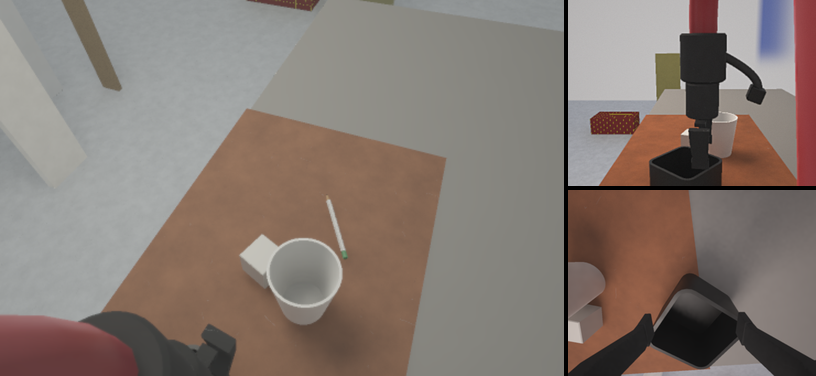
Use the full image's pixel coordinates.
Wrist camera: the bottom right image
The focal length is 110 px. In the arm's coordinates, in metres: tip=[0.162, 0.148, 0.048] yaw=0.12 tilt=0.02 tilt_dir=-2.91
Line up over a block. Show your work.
Block: at (584, 323)
Where the gripper would land: (694, 292)
Error right in the picture ≈ -0.175 m
Error up in the picture ≈ -0.036 m
Picture right, in the arm's axes = (cos(yaw), sin(yaw)) = (cos(0.12), sin(0.12)) = (0.993, 0.120)
Picture up, in the arm's axes = (-sin(yaw), cos(yaw)) = (-0.120, 0.993)
Move = error right · picture right + error up · picture up = -0.175 · (0.993, 0.120) + (-0.036) · (-0.120, 0.993) = (-0.169, -0.057) m
Target = tip + move = (0.162, 0.148) + (-0.169, -0.057) = (-0.007, 0.091) m
Length of the move = √((-0.169)² + (-0.057)²) = 0.178 m
Lined up before moving (within 0.02 m)? 0.178 ≥ 0.02, so no
